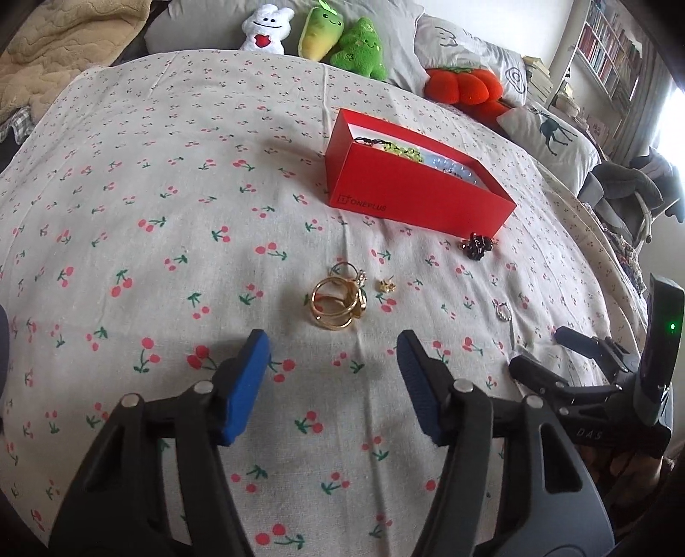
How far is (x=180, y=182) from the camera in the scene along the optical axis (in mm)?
163

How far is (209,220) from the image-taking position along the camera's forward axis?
15.1cm

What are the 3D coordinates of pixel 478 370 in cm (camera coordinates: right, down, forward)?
(9.1, 6.2, 13.6)

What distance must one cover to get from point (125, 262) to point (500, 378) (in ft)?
0.787

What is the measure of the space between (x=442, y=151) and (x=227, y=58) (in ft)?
1.334

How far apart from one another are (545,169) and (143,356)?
0.883 metres

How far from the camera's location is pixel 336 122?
0.735ft

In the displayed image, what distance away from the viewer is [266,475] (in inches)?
3.05

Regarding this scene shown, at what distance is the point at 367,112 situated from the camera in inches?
14.62

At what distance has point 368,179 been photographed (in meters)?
0.184

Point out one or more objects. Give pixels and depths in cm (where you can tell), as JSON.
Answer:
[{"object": "red box", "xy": [411, 202], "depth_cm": 20.2}, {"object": "gold ring", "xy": [338, 302]}, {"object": "thin beaded ring", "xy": [502, 309]}, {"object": "gold stud", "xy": [385, 285], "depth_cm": 16.6}]

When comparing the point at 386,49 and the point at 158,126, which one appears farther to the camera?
the point at 386,49

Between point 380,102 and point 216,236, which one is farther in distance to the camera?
point 380,102

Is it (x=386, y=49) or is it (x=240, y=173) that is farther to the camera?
(x=386, y=49)

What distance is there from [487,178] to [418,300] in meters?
0.190

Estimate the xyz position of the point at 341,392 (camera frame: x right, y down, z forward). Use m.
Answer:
(0.004, 0.055, 0.110)

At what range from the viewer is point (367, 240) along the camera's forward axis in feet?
0.609

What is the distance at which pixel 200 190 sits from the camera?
164 millimetres
